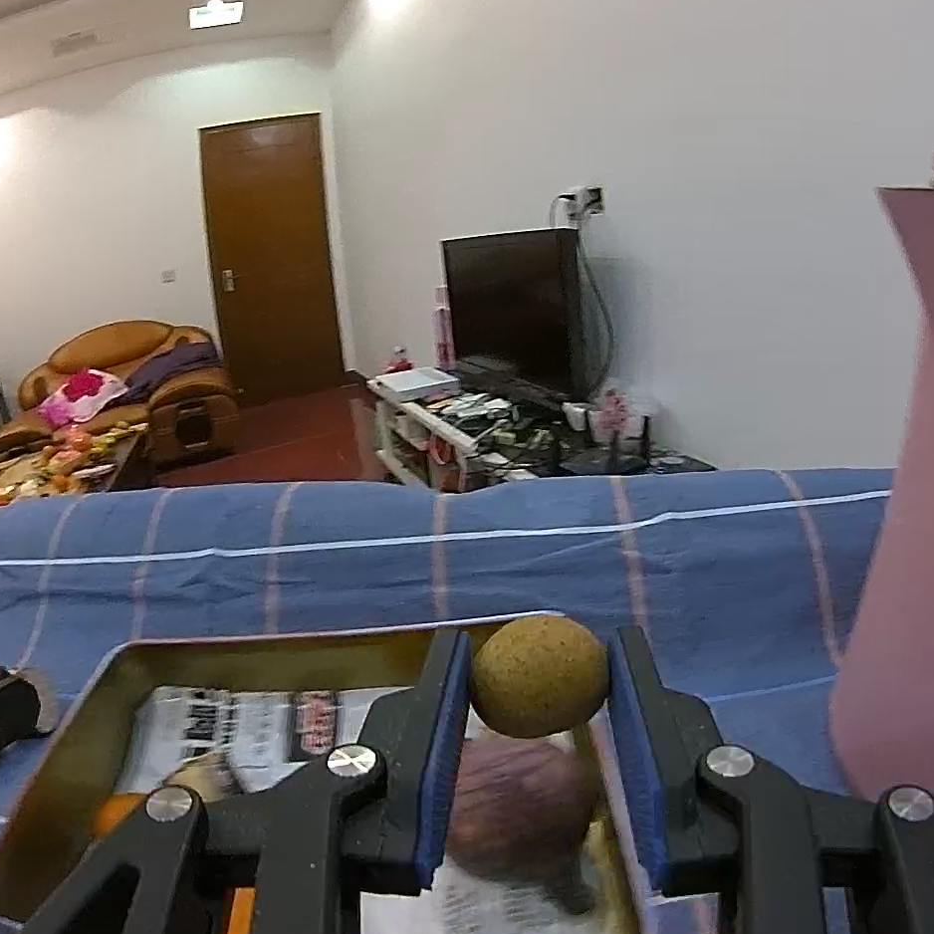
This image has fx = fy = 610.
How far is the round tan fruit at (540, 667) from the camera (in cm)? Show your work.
Real size ≈ 2.4 cm
Opposite edges: (540, 613), (540, 737)
Size in pixels = 737 - 613 = 124 px
Depth = focal length · real size / size in pixels = 610 · 2.4 / 124 = 11.8 cm
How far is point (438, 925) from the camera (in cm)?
15.2
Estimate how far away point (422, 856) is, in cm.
6.2
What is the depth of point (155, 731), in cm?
22.3
